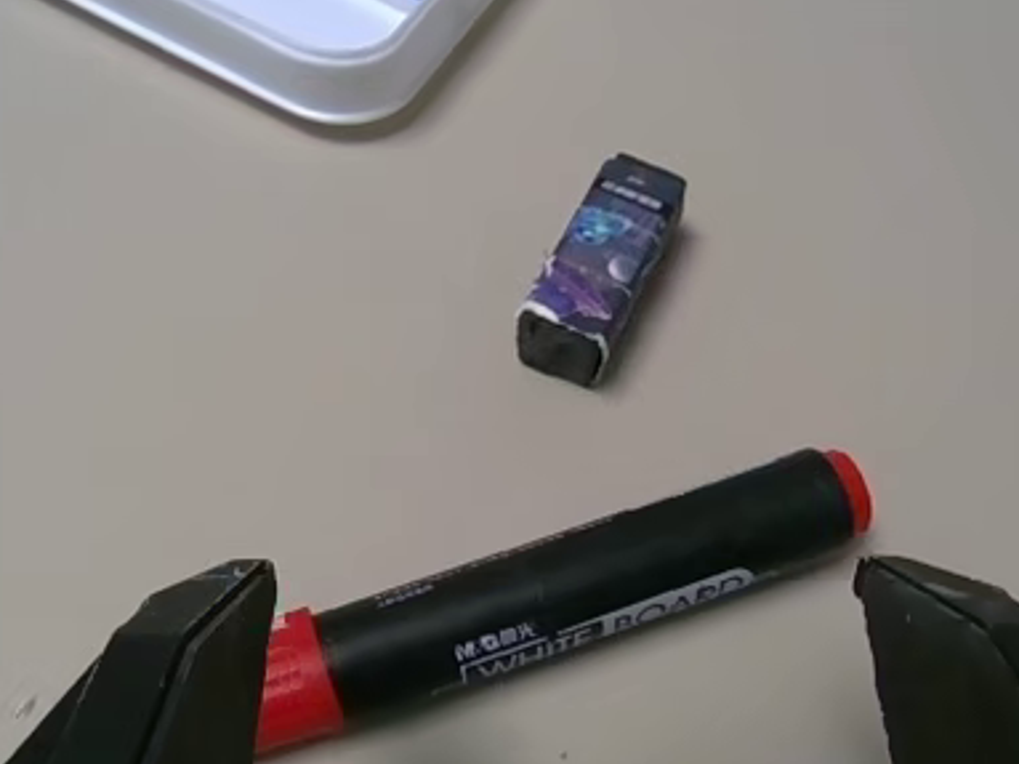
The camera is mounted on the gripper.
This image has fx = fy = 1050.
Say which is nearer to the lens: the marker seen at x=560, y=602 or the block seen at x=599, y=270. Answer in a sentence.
Of the two, the marker seen at x=560, y=602 and the block seen at x=599, y=270, the one nearest the camera is the marker.
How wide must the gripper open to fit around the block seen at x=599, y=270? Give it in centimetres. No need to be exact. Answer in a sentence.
For the block seen at x=599, y=270, the width is 2 cm.
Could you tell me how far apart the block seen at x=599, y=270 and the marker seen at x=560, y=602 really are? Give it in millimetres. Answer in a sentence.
The direct distance between the block seen at x=599, y=270 and the marker seen at x=560, y=602 works out to 64 mm.
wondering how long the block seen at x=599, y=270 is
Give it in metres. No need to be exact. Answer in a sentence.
The longest side of the block seen at x=599, y=270 is approximately 0.05 m.
